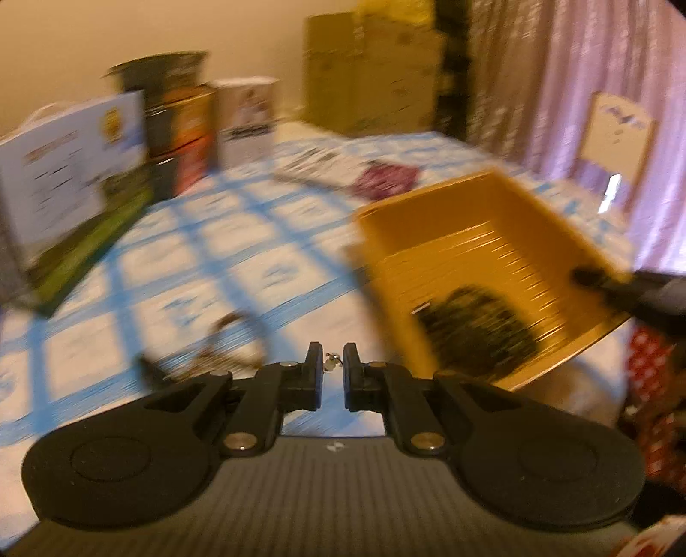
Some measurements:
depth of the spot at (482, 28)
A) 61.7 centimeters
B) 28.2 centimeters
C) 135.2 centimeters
C) 135.2 centimeters
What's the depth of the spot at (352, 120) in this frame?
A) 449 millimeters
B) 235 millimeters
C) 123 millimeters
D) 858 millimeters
D) 858 millimeters
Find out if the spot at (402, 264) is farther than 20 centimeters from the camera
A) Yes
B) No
A) Yes
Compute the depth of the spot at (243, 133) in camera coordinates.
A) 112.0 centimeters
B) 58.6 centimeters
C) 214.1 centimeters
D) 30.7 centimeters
B) 58.6 centimeters
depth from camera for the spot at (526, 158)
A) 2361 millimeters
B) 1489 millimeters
B) 1489 millimeters
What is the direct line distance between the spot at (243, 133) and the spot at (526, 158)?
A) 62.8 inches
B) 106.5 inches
A) 62.8 inches
